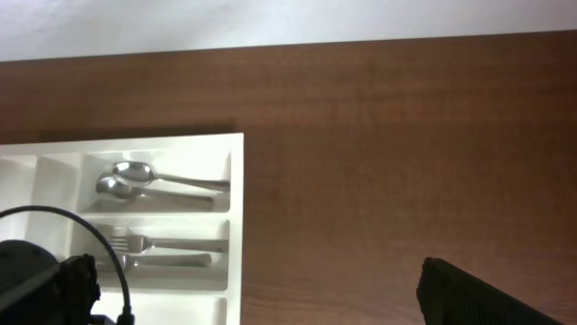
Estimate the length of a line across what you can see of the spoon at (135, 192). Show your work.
Physical span ≈ 18.4 cm
Opposite edges: (96, 183), (207, 210)
Span in pixels = √((207 - 96)² + (210 - 183)²) = 114 px
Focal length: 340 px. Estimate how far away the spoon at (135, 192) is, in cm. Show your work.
Depth = focal length × physical span / span in pixels = 340 × 18.4 / 114 = 54.9 cm
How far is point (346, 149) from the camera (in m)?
0.518
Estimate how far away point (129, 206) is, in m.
0.538
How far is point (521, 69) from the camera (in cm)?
51.1
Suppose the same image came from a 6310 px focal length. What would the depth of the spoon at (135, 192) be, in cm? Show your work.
Depth = focal length × physical span / span in pixels = 6310 × 18.4 / 114 = 1018.5 cm
